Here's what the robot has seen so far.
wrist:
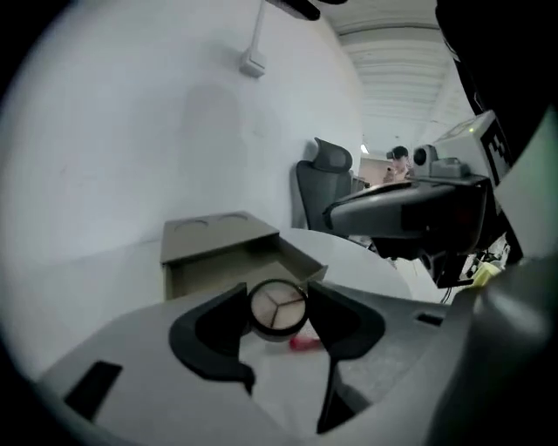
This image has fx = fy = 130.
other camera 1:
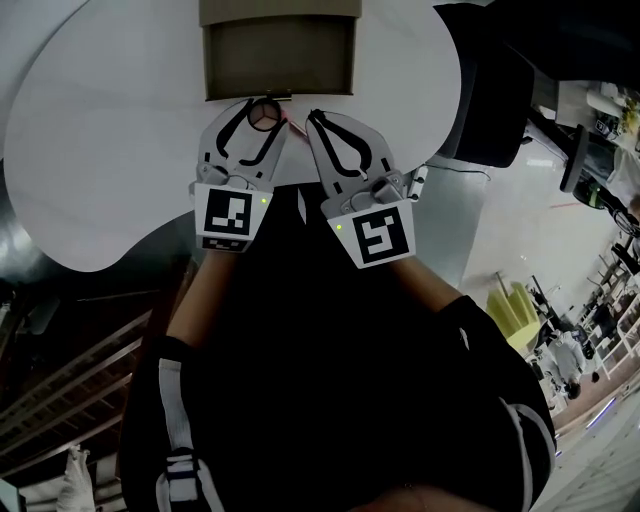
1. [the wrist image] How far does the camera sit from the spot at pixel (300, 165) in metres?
In camera coordinates, the spot at pixel (300, 165) has a depth of 0.584 meters.
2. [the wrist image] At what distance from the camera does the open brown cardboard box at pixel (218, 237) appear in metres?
The range from the camera to the open brown cardboard box at pixel (218, 237) is 0.239 meters.
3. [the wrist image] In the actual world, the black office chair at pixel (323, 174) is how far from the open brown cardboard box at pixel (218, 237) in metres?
The direct distance between the black office chair at pixel (323, 174) and the open brown cardboard box at pixel (218, 237) works out to 0.646 meters.
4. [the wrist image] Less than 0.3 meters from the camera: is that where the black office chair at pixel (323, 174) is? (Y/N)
N
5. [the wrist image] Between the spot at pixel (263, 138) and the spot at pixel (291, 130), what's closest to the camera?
The spot at pixel (263, 138) and the spot at pixel (291, 130) differ in depth, and the closer of them is the spot at pixel (263, 138).
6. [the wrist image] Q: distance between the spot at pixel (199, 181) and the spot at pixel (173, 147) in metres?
Measured point to point, the spot at pixel (199, 181) and the spot at pixel (173, 147) are 0.111 meters apart.
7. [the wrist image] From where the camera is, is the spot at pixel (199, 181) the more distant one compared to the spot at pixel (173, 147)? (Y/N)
Y
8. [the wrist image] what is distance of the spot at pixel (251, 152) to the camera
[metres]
The camera is separated from the spot at pixel (251, 152) by 0.420 meters.
